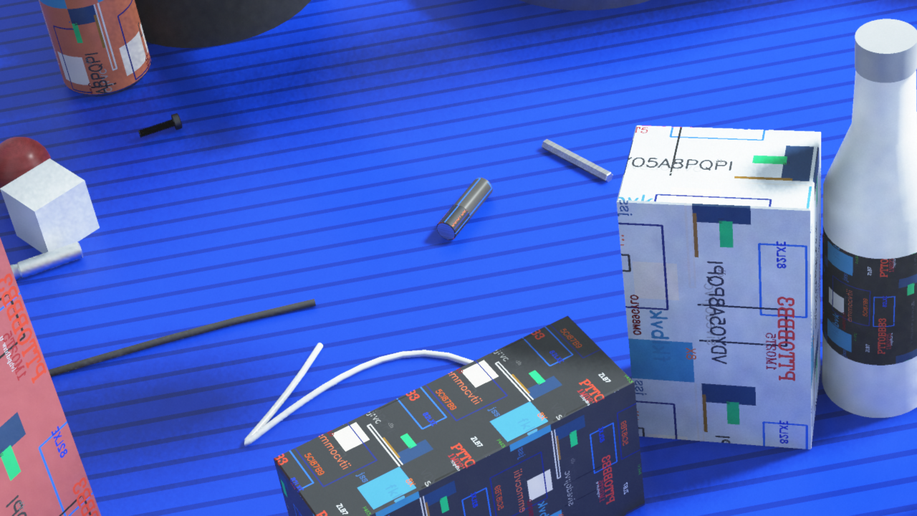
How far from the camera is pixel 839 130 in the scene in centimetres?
122.3

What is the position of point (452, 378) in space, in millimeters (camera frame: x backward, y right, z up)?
(-952, -3, -62)

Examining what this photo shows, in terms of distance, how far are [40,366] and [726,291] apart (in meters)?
0.355

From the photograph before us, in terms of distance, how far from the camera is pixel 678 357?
98.6 cm

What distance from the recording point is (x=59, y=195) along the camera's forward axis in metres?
1.206

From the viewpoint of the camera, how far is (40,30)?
1.446m

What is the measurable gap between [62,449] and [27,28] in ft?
1.813

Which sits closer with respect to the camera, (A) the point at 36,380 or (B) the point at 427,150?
(A) the point at 36,380

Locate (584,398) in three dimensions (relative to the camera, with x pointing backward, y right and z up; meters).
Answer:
(-0.929, 0.063, -0.070)

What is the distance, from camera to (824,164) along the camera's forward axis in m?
1.198

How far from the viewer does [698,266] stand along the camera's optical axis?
94.2 centimetres

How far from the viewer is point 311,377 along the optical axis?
110.3 cm

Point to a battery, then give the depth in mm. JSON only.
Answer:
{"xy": [464, 208], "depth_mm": 1188}

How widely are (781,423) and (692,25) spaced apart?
16.74 inches

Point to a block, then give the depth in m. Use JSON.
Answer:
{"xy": [50, 207], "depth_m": 1.204}

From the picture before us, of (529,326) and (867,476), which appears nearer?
(867,476)

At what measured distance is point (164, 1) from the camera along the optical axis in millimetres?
1374

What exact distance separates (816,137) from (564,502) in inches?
8.93

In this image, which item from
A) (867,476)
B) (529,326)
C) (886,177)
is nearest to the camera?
(886,177)
